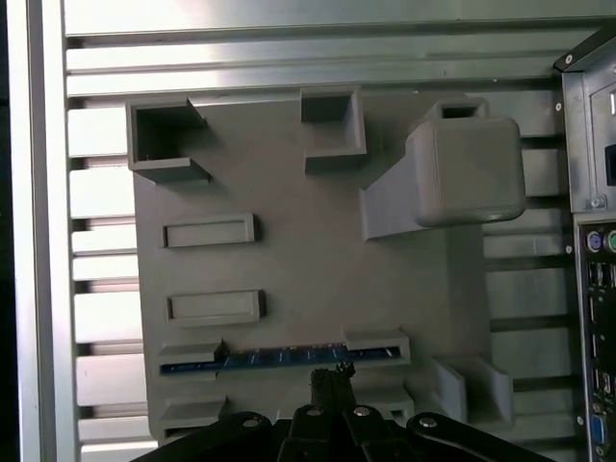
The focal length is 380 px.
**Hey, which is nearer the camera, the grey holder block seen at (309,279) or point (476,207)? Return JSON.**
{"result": "point (476,207)"}

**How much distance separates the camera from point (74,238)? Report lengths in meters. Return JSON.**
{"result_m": 0.242}

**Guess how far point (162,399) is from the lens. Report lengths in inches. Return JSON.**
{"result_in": 9.2}

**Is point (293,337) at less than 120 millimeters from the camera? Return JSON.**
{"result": false}

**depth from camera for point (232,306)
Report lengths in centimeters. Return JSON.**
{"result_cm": 22.6}

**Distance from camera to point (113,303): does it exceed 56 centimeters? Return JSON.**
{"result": false}

